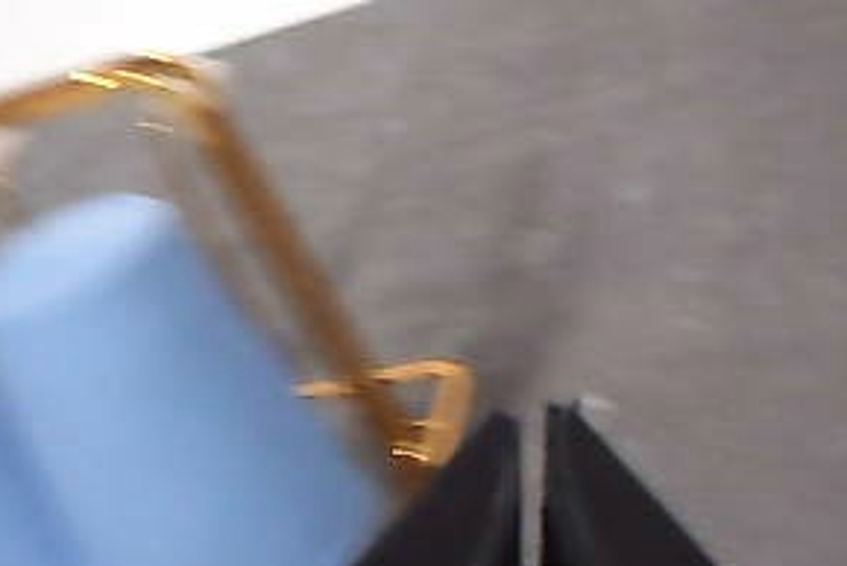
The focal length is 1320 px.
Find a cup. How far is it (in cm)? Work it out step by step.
Position in the image: (218, 508)
Opposite edges: (56, 501), (267, 342)
Span in the image = √((267 - 56)² + (501 - 342)²) = 264 px
Physical span ≈ 6.6 cm
Distance = focal length × physical span / span in the image = 1320 × 6.6 / 264 = 33.0 cm
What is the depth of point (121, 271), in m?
0.326
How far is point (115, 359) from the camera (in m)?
0.326
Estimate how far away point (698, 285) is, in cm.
46.7
